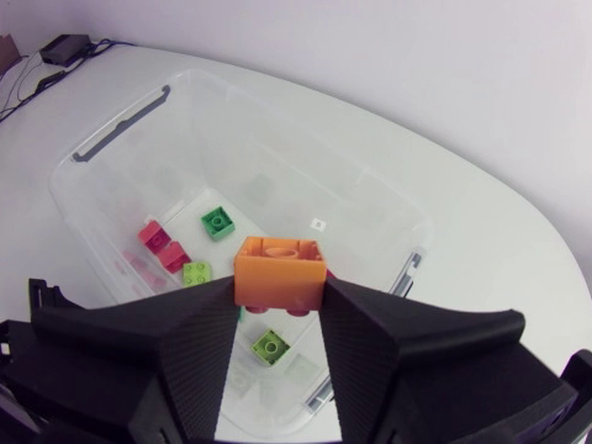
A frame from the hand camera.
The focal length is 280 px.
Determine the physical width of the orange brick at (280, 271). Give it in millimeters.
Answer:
Approximately 30 millimeters
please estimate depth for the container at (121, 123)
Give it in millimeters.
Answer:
Approximately 232 millimeters
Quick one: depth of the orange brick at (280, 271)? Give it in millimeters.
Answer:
Approximately 91 millimeters
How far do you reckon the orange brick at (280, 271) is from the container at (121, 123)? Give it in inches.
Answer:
Approximately 9.2 inches
